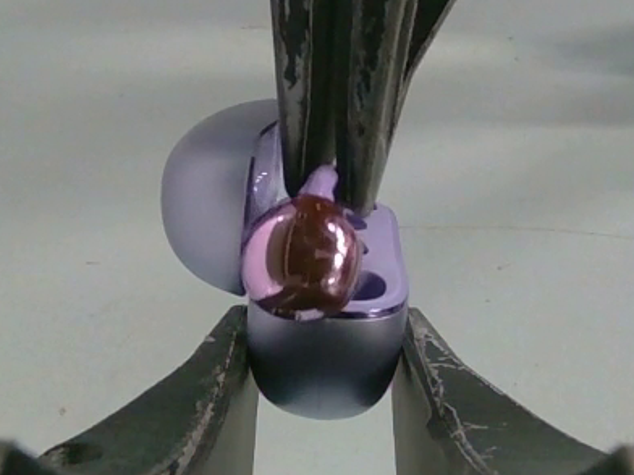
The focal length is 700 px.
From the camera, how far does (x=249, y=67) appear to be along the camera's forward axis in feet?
1.859

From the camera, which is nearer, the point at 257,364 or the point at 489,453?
the point at 489,453

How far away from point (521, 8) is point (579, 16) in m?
0.046

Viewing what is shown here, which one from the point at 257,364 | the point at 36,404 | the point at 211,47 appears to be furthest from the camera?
the point at 211,47

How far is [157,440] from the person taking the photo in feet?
0.268

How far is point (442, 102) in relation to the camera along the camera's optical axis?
524 millimetres

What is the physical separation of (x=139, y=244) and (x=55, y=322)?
0.250 ft

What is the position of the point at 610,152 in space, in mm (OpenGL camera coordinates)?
(208, 60, -484)

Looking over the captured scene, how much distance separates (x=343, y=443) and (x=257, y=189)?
12.37 inches

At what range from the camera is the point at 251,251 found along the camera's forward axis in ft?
0.380

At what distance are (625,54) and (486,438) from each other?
521 mm

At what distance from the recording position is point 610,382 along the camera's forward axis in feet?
1.335

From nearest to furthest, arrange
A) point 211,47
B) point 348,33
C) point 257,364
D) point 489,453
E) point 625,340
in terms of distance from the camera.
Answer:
point 489,453
point 348,33
point 257,364
point 625,340
point 211,47

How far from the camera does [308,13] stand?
10.1cm

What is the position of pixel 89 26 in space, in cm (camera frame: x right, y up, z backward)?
(-19.8, 18.5, -61.4)

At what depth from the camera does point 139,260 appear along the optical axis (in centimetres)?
49.0

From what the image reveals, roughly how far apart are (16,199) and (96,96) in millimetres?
107

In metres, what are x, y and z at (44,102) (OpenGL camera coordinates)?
(-0.223, 0.111, -0.577)

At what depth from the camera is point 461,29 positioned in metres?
0.558

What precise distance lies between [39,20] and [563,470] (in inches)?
25.89

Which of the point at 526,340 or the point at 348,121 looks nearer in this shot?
the point at 348,121

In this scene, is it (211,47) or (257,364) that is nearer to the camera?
(257,364)

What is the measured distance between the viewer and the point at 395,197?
48.8 centimetres
